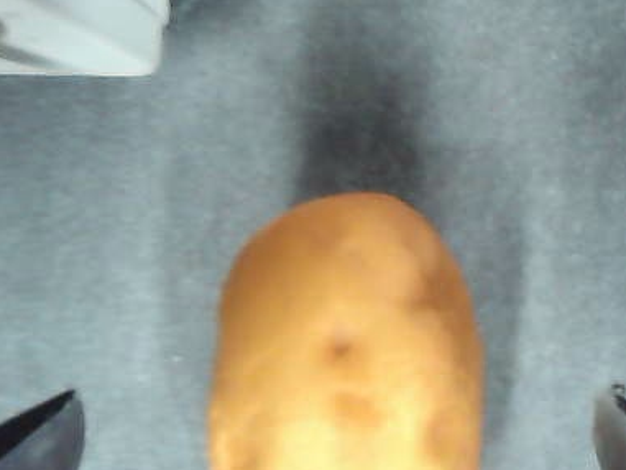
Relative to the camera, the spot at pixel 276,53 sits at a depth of 20.7 cm.
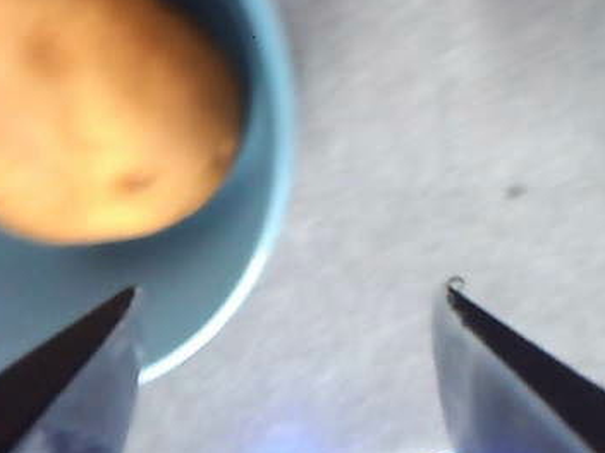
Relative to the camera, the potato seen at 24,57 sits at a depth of 14.3 cm.
